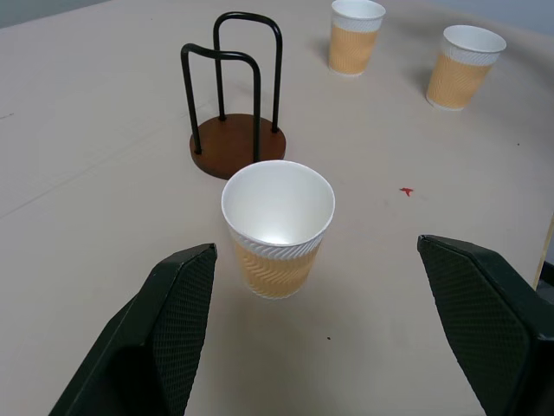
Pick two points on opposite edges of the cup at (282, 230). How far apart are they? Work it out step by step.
Real span ≈ 6.4 cm
Edge pixels: (221, 205), (319, 246)
Span in pixels = √((319 − 221)² + (246 − 205)²) = 106 px
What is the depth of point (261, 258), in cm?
20.2
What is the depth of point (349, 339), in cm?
24.2
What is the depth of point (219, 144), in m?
0.347
